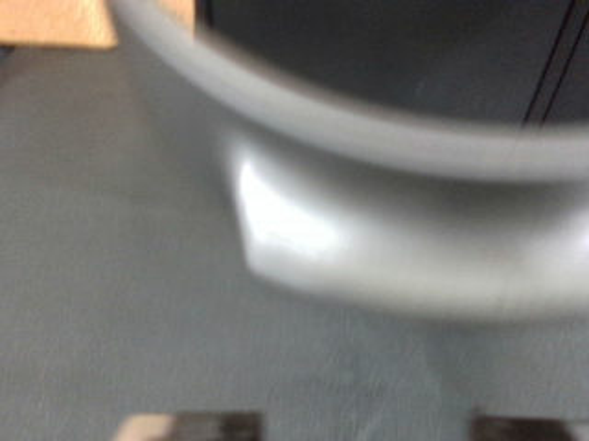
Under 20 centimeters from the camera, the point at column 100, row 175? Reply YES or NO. NO
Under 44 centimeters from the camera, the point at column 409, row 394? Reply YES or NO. YES
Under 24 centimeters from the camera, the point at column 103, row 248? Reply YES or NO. NO
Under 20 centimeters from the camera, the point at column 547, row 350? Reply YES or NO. NO
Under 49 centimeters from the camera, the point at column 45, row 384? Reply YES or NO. YES
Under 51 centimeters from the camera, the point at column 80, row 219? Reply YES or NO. YES
